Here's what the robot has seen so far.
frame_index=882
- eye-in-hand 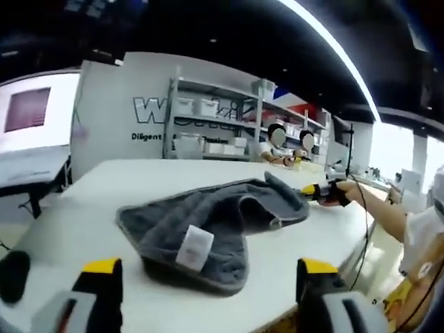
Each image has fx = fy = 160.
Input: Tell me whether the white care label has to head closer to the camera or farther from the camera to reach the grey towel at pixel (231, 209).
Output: farther
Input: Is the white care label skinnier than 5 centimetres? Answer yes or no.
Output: Yes.
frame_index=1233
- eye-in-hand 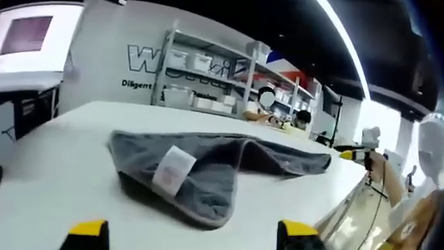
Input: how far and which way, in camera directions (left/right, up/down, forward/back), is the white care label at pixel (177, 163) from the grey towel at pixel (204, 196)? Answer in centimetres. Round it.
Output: left: 3, up: 4 and back: 1
